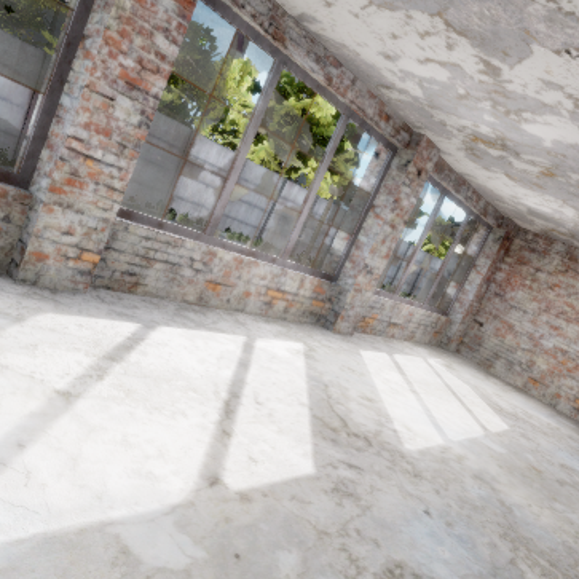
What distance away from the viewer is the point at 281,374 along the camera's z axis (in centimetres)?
491

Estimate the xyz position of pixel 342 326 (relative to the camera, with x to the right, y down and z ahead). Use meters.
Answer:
(0.85, 0.59, 7.89)

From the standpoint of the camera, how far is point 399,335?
977 centimetres

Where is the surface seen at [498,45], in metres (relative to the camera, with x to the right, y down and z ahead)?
(1.57, -1.81, 3.75)

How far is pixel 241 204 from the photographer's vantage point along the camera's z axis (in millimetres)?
25106

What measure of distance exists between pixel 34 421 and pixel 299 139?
85.2ft

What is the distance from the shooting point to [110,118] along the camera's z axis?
4342mm

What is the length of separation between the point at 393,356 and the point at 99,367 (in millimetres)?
5405

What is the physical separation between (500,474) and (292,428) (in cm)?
233

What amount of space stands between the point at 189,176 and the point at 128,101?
1865 cm

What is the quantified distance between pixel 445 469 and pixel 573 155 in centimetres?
352

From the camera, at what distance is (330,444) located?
381 centimetres

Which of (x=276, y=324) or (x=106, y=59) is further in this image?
(x=276, y=324)

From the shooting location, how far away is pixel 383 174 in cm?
755

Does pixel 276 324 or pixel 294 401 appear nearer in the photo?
pixel 294 401

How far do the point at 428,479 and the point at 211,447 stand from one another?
73.4 inches

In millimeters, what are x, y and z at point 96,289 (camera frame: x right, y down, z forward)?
(-1808, 16, 5061)

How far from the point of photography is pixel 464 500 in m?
3.81

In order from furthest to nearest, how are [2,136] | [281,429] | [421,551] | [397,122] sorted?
1. [2,136]
2. [397,122]
3. [281,429]
4. [421,551]

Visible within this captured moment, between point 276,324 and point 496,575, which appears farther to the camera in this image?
point 276,324

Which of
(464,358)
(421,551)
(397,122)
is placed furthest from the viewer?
(464,358)

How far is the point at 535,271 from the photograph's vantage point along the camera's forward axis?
10.7 metres

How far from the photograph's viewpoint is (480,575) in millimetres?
2865
